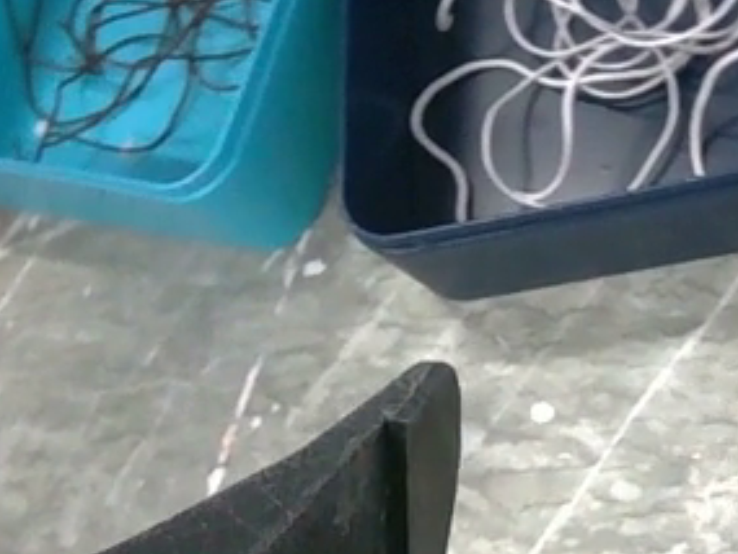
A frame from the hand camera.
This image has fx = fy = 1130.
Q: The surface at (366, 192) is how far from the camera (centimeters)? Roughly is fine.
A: 38 cm or so.
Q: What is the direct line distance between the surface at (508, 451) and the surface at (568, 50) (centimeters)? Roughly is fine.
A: That's roughly 14 cm.
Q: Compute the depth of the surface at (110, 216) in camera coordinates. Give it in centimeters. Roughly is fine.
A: 48 cm.
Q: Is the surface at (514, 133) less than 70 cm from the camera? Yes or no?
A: yes
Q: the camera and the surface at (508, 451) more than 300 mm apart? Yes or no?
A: yes
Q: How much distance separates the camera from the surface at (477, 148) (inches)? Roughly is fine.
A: 16 in, roughly.
